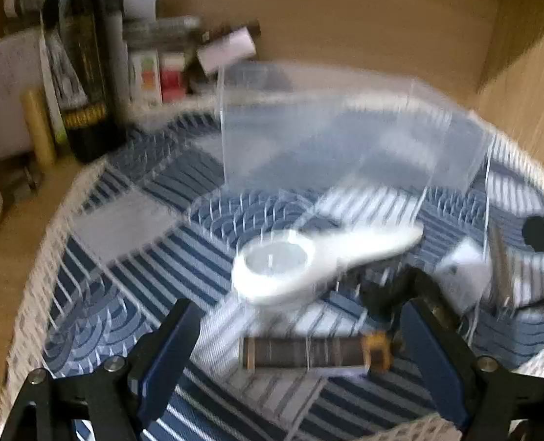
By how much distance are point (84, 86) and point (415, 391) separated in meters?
0.366

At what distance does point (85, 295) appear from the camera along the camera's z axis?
0.161m

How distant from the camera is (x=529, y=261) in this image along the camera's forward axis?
0.661 ft

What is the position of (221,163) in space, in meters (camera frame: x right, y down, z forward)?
(-0.048, -0.054, 0.278)

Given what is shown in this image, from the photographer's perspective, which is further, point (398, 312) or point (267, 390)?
point (398, 312)

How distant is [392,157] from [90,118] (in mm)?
301

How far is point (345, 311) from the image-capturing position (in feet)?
0.563

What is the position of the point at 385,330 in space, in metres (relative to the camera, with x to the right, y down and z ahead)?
(0.065, 0.065, 0.159)

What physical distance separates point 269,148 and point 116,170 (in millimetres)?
161

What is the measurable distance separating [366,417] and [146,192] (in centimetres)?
23.4

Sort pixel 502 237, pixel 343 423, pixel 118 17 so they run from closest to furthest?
1. pixel 343 423
2. pixel 502 237
3. pixel 118 17

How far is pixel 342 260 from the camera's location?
6.68 inches

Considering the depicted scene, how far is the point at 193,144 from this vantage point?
298mm

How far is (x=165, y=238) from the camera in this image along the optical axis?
20.8 cm

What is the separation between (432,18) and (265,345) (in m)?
0.531

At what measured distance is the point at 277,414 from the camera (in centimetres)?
12.3

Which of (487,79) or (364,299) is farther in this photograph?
(487,79)

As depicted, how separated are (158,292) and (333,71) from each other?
0.312 meters

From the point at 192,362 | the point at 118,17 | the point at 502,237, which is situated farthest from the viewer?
the point at 118,17

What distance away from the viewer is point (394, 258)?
8.08 inches

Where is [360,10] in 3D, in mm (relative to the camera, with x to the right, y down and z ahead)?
(127, -325, 366)

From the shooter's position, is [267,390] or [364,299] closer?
[267,390]

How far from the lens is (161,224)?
0.717ft
